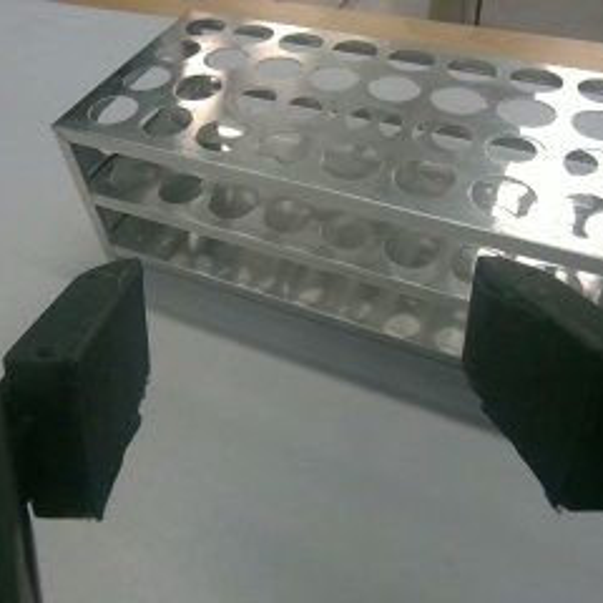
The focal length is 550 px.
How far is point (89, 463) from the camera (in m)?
0.073
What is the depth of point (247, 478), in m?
0.185
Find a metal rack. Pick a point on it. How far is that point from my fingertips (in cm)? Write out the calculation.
Where the fingertips would meet: pixel (311, 333), depth ≈ 11.2 cm
Metal rack: pixel (438, 162), depth ≈ 17.0 cm
Forward = object depth - fingertip depth = 17.0 - 11.2 = 5.8 cm
Right of the fingertips ≈ 4.4 cm
Down from the fingertips ≈ -5.0 cm
Total distance = sqrt(forward^2 + right^2 + down^2) = sqrt(5.8^2 + 4.4^2 + (-5.0)^2) = 8.8 cm
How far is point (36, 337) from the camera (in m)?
0.075
